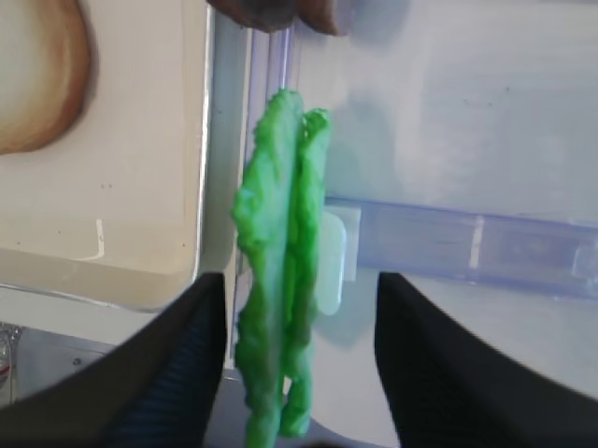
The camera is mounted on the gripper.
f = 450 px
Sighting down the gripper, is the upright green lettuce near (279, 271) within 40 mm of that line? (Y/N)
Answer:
Y
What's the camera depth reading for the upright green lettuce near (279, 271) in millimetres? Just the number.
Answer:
114
